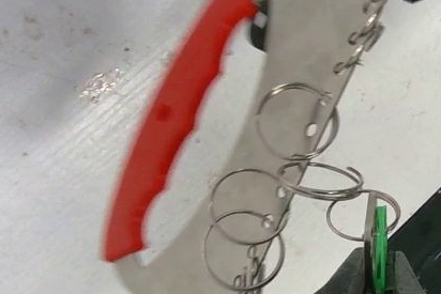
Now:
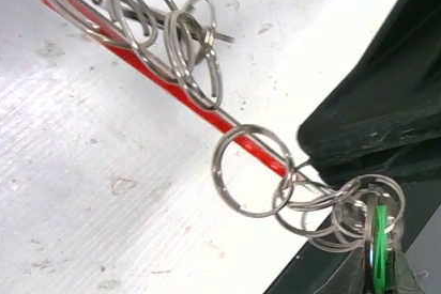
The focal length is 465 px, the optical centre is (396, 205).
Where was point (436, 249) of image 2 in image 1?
out of view
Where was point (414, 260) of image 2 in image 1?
out of view
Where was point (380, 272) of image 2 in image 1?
on the gripper
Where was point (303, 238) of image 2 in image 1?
hidden
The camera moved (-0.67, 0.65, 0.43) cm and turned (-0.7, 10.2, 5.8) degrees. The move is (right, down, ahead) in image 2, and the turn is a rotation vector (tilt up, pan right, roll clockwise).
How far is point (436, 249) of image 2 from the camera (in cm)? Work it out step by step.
Same point in image 1: out of view, so can't triangulate
Estimated depth ≈ 56.4 cm
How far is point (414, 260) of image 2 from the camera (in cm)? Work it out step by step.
Same point in image 1: out of view, so can't triangulate
Estimated depth ≈ 53.4 cm
